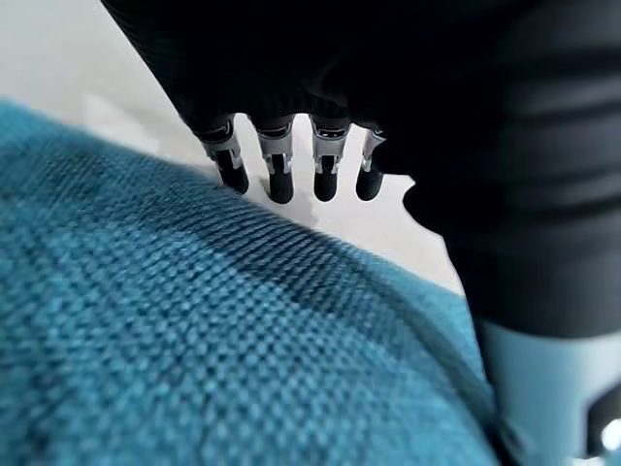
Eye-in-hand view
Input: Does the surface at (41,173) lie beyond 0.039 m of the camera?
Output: yes
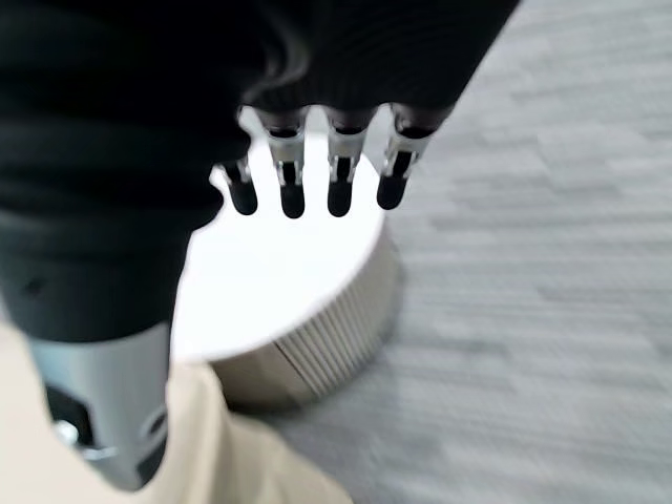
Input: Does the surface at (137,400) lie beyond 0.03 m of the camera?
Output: yes
